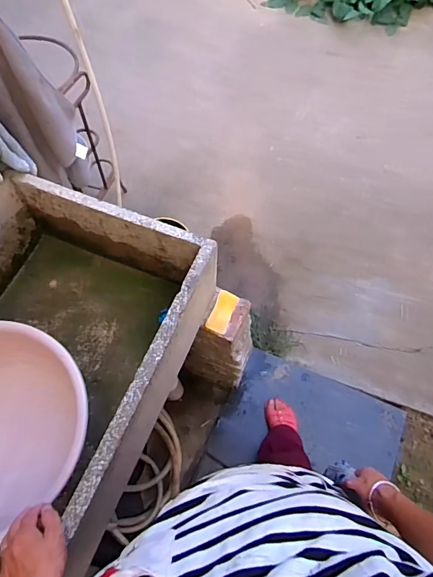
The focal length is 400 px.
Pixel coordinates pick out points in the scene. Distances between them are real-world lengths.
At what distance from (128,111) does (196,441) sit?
165.5cm

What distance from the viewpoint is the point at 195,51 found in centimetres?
254.1

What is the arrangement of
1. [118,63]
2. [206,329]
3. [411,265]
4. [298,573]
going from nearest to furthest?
1. [298,573]
2. [206,329]
3. [411,265]
4. [118,63]

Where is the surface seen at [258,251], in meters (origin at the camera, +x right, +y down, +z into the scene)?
(0.191, -0.168, 1.814)

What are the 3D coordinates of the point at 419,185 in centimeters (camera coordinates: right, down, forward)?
(96.5, -48.8, 190.5)

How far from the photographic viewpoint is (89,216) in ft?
2.738

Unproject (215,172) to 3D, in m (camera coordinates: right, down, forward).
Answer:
(-0.005, -0.587, 2.035)

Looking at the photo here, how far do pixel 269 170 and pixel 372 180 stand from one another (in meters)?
0.504

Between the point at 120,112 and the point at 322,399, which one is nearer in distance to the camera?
the point at 322,399

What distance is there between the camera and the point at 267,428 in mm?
1414

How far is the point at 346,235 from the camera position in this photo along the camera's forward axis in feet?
6.224

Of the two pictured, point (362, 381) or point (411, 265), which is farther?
point (411, 265)

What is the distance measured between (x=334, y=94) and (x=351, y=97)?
104mm

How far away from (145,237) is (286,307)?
3.183 feet

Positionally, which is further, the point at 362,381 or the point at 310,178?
the point at 310,178

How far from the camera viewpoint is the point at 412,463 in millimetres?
1379

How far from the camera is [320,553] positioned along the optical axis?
30.4cm

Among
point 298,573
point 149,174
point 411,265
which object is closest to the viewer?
point 298,573

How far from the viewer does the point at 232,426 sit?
1.430 m

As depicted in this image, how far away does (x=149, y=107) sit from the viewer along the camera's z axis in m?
2.156

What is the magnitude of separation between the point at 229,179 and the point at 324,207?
0.488 metres

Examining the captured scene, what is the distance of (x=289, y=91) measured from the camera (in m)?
2.450

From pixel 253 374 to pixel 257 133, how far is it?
136.0cm
